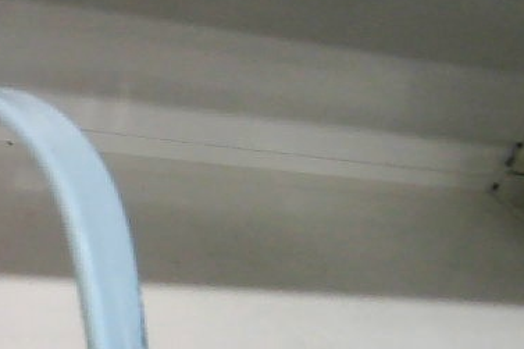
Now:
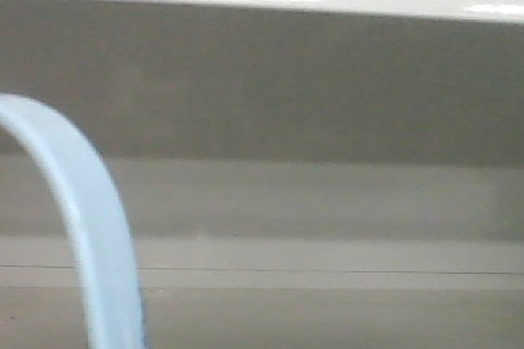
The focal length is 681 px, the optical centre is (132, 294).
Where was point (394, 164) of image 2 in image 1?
[318, 46]
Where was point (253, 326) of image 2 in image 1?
[160, 199]
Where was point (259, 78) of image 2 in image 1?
out of view
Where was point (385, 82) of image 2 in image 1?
out of view
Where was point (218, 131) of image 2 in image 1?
out of view
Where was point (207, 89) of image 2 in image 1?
out of view
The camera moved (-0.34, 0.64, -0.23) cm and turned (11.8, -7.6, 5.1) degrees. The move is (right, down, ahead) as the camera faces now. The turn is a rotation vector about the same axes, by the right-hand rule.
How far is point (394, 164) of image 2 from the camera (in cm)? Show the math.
Same point in image 1: (318, 46)
Lens distortion: small
With the camera's turn undone = (318, 46) rotated by (-11.8, 7.6, -5.1) degrees = (389, 170)
Parallax in y = 170 - 164 = 6 px, too small to triangulate
Depth ≈ 63.4 cm
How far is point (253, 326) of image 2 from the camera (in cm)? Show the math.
Same point in image 1: (160, 199)
Lens distortion: small
With the camera's turn undone = (160, 199) rotated by (-11.8, 7.6, -5.1) degrees = (249, 333)
Parallax in y = 333 - 326 = 7 px, too small to triangulate
Depth ≈ 61.0 cm
